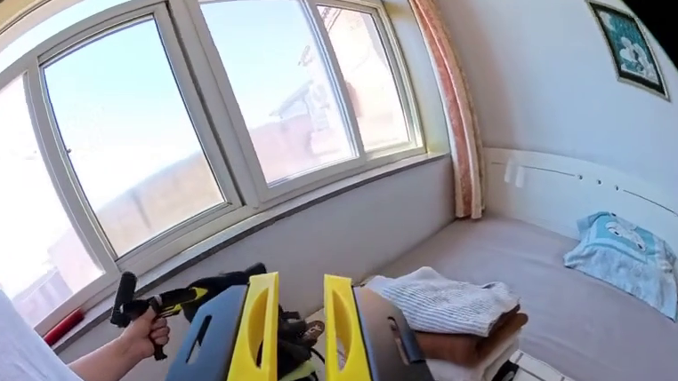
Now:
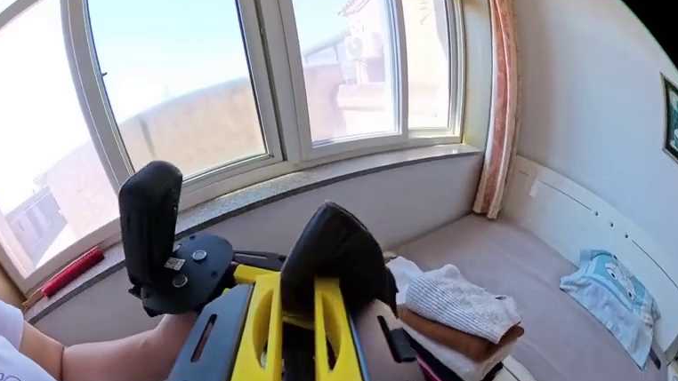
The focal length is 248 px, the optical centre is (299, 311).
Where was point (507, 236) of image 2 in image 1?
[497, 231]
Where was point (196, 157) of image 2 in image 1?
[158, 220]
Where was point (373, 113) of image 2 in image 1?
[325, 143]
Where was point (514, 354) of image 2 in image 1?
[529, 350]
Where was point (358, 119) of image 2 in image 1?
[310, 152]
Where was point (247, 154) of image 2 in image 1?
[206, 207]
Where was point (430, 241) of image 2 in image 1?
[415, 256]
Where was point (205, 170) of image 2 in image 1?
[167, 229]
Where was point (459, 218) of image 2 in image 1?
[443, 228]
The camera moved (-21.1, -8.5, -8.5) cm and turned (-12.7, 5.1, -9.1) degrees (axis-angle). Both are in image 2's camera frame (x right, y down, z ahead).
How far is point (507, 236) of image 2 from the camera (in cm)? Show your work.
In image 1: (497, 231)
Lens distortion: too large to triangulate
Depth by eye ~ 152.8 cm
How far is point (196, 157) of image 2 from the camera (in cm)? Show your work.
In image 1: (158, 220)
Lens distortion: too large to triangulate
Depth by eye ~ 96.8 cm
